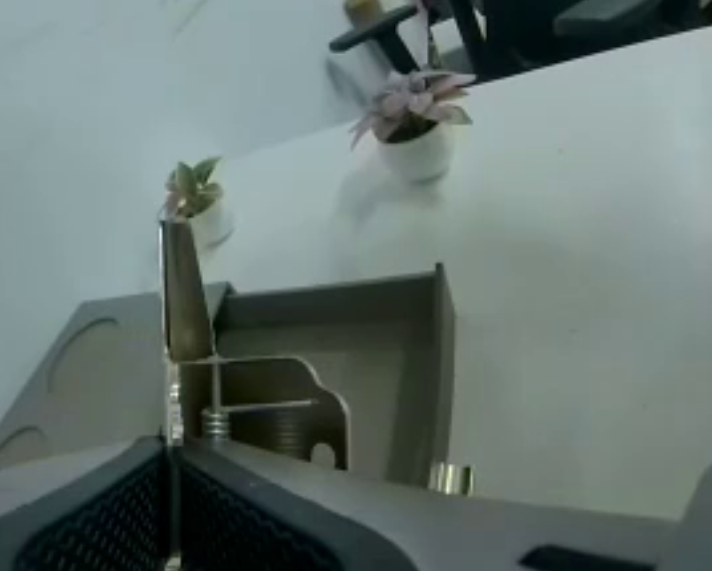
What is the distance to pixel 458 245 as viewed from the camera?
28.4 cm

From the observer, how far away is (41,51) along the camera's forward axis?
0.892 ft

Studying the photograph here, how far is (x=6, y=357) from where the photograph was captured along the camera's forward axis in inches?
9.82

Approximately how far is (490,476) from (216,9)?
2.280ft

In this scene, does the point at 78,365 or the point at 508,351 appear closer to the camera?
the point at 508,351

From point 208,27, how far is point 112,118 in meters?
0.28

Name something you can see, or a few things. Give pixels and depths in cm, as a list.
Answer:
- container [407,362]: 23.8 cm

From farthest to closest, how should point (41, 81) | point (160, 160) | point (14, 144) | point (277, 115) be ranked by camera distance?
point (277, 115)
point (160, 160)
point (41, 81)
point (14, 144)

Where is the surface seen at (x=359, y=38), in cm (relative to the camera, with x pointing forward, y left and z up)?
(86.8, -4.8, 55.7)

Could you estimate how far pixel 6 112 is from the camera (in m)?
0.24

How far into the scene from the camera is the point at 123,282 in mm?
367

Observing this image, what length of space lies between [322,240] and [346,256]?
0.03m

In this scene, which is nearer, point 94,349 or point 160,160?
point 94,349

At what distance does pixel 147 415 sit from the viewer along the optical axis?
0.21 m

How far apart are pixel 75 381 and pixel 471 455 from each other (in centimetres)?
25.8

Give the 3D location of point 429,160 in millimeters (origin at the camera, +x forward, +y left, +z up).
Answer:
(321, -59, 93)

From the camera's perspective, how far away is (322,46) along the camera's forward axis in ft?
3.00

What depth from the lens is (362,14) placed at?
3.792 ft
